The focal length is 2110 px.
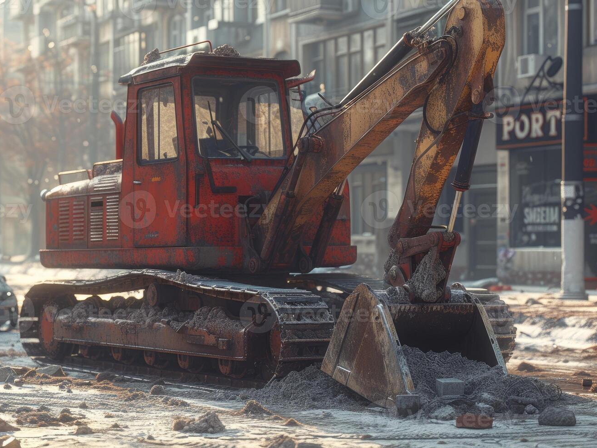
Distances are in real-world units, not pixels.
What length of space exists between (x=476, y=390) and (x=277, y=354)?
2.60 metres

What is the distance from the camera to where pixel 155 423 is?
1598 centimetres

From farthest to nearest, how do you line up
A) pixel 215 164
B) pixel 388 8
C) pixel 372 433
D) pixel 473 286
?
pixel 388 8 → pixel 473 286 → pixel 215 164 → pixel 372 433

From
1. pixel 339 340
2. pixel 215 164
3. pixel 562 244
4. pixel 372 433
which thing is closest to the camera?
pixel 372 433

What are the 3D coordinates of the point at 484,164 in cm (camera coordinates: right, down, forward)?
(468, -148, 5305)

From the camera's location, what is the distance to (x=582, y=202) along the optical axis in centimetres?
3549

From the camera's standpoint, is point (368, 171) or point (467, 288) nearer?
point (467, 288)

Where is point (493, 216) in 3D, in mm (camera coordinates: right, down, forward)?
(4874, -200, 52832)

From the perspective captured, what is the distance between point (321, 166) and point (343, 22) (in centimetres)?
4307

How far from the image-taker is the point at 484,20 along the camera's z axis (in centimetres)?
1594

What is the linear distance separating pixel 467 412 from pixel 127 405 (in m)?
3.37

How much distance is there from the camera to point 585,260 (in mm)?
45244

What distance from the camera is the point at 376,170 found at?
62291 millimetres

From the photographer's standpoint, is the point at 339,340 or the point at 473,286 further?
the point at 473,286

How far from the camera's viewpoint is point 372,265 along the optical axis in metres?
60.4

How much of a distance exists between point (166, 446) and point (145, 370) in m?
8.89

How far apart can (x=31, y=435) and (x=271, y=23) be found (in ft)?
179

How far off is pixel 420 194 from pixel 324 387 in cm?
186

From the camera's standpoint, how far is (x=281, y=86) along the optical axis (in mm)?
22249

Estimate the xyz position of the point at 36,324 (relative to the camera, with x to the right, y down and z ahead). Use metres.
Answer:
(-3.36, 1.29, 27.03)

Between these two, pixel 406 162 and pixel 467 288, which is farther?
pixel 406 162

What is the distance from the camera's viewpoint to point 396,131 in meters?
58.8

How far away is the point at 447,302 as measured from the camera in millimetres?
17833
